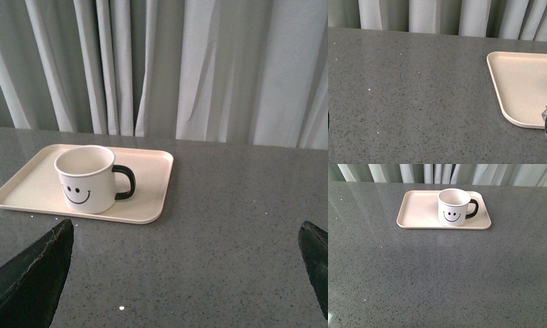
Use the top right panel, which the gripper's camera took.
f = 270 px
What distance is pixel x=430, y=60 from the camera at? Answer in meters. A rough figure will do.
About 0.58 meters
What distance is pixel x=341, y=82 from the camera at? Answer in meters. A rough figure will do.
About 0.49 meters
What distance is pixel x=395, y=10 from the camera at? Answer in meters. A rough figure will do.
About 0.68 meters
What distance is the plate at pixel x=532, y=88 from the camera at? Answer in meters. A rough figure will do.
About 0.53 meters
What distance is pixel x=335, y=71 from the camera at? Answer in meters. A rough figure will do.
About 0.52 meters
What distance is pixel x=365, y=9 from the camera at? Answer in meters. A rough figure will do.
About 0.65 meters
